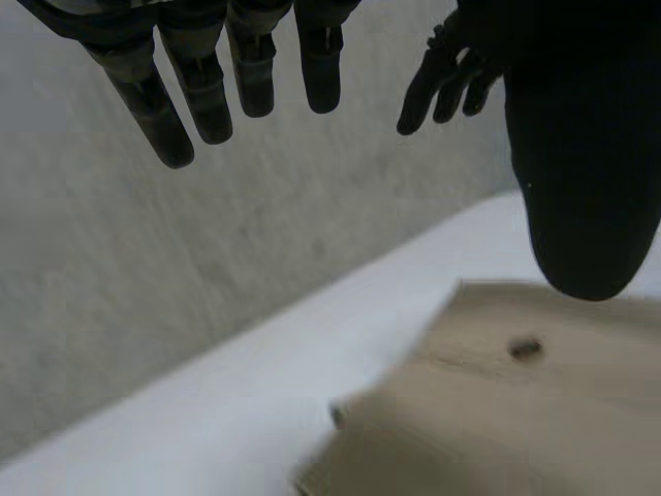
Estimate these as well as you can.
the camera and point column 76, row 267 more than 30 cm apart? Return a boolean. True
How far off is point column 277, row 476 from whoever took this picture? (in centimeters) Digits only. 36
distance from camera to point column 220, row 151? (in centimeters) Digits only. 62
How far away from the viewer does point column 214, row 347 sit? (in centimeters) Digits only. 62
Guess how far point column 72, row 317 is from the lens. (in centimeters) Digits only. 53
